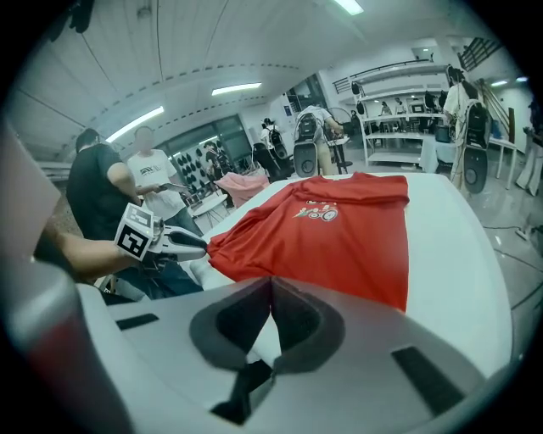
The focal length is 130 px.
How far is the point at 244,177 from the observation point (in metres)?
2.26

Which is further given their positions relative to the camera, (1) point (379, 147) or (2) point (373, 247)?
(1) point (379, 147)

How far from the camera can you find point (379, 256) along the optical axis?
0.528ft

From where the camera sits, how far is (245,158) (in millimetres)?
4502

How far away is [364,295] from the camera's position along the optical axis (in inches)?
5.43

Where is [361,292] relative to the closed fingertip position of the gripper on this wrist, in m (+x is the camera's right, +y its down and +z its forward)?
(0.138, 0.058, 0.037)

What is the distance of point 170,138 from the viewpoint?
3.04 metres

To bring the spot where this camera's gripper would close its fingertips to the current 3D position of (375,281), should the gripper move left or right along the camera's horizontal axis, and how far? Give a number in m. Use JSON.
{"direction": "right", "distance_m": 0.160}

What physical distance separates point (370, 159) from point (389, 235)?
309.5 centimetres

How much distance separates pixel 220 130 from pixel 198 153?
1.13 m

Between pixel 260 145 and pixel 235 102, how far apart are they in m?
2.97

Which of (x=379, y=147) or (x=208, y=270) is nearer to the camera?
(x=208, y=270)

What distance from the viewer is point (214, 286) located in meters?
0.26

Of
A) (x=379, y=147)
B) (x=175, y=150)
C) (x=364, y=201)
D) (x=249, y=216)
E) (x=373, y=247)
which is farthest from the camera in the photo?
(x=175, y=150)

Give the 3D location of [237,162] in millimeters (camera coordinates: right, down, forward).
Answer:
(-1199, -1903, 4366)

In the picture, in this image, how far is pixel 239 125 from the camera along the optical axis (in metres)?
4.06

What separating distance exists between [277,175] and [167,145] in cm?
371.9

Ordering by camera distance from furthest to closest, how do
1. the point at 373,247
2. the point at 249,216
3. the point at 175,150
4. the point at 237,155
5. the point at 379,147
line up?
the point at 237,155 → the point at 175,150 → the point at 379,147 → the point at 249,216 → the point at 373,247

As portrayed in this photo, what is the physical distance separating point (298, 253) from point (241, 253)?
129 millimetres

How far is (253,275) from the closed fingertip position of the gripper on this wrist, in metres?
0.12

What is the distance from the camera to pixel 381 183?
303mm

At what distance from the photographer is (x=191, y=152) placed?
11.500 feet

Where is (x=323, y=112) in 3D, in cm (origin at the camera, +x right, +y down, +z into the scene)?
(73.6, -141.5, 140.9)

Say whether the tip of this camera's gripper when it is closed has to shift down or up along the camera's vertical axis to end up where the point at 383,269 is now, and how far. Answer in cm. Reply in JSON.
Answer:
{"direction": "down", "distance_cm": 3.0}

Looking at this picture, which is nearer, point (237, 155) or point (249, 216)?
point (249, 216)

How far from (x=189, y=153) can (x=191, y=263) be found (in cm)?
444.3

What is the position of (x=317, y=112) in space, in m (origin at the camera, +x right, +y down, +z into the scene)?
(0.646, -1.397, 1.408)
